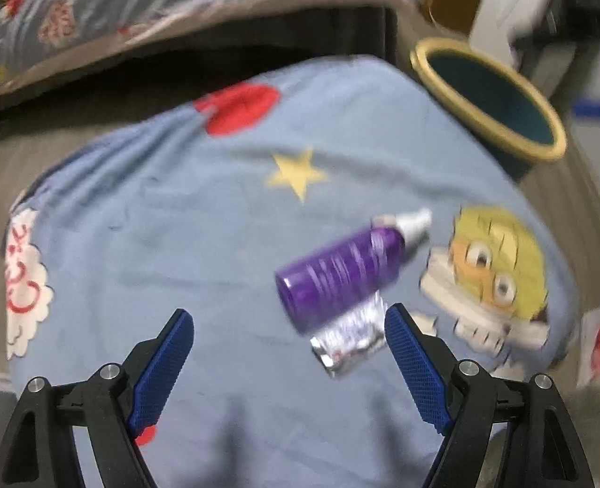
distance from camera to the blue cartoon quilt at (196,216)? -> 218 millimetres.
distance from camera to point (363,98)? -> 289 millimetres.
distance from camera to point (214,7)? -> 371 millimetres.
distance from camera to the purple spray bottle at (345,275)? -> 177 millimetres.
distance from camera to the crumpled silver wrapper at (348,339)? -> 175 millimetres.
